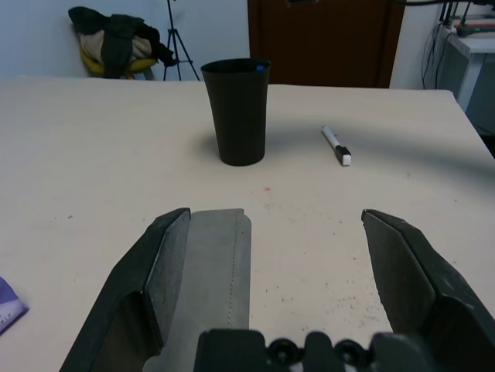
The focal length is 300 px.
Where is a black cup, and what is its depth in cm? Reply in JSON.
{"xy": [236, 113], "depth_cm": 33.7}
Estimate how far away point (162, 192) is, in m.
0.344
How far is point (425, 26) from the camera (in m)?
1.680
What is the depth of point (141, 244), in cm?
9.1
